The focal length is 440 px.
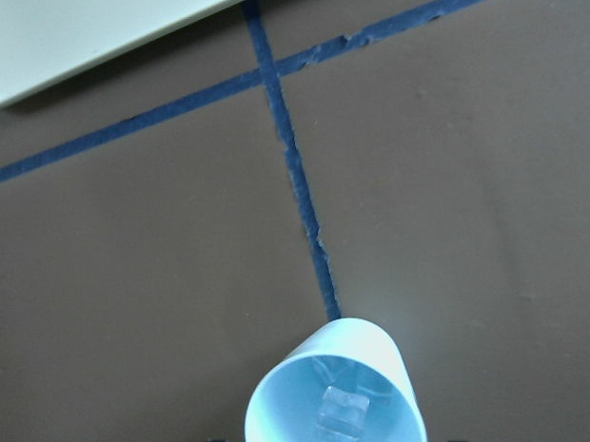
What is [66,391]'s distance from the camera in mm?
313

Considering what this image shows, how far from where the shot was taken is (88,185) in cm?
29.5

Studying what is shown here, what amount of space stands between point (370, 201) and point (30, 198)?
23.3 centimetres

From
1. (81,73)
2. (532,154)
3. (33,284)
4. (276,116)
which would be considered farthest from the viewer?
(33,284)

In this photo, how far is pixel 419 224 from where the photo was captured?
0.248 m

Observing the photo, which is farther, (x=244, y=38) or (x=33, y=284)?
(x=33, y=284)

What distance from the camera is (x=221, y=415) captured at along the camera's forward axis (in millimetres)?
286

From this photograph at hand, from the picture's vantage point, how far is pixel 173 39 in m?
0.272

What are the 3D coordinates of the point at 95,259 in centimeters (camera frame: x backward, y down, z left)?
(-29.8, 2.6, 13.5)

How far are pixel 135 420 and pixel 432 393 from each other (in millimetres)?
197

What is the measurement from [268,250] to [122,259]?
0.102 meters

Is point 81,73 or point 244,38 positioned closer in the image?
point 244,38

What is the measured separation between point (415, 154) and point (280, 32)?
10.6cm

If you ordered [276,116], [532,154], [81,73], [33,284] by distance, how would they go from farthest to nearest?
1. [33,284]
2. [81,73]
3. [276,116]
4. [532,154]

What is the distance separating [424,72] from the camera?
24.0 cm

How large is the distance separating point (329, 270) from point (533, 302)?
11.2cm

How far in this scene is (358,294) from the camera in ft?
0.849

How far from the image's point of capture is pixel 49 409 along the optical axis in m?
0.318

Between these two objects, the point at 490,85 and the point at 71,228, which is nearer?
the point at 490,85

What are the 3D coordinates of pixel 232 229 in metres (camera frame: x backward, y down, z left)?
(-0.274, 0.005, 0.039)

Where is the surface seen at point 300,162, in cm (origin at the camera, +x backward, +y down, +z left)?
(-26.0, -3.5, -0.3)

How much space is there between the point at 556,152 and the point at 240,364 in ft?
0.719

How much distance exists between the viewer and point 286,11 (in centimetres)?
25.5
